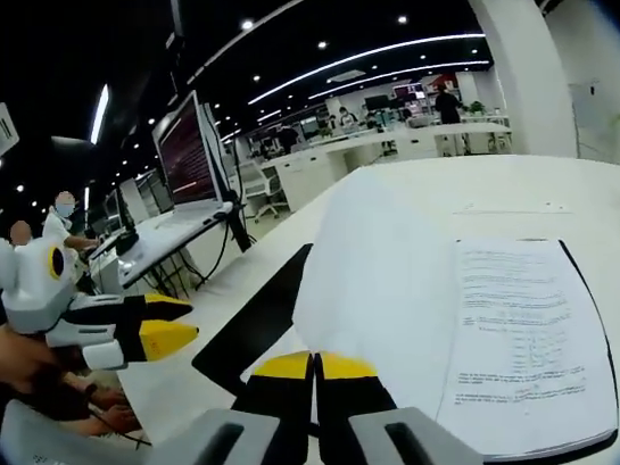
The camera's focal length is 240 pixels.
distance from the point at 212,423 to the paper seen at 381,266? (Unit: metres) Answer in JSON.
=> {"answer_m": 0.313}
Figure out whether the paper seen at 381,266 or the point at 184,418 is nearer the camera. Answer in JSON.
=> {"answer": "point at 184,418"}
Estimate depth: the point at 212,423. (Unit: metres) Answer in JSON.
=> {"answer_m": 0.046}
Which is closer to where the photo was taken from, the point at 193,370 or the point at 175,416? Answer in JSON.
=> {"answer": "point at 175,416"}
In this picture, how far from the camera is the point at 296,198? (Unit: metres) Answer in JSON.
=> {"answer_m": 2.923}
